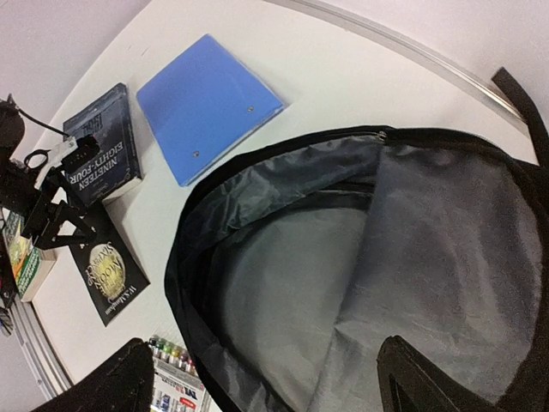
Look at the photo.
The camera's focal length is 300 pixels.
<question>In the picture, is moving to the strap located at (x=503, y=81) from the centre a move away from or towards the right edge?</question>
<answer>towards</answer>
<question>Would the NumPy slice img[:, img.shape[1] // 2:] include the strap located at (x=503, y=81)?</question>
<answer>yes</answer>
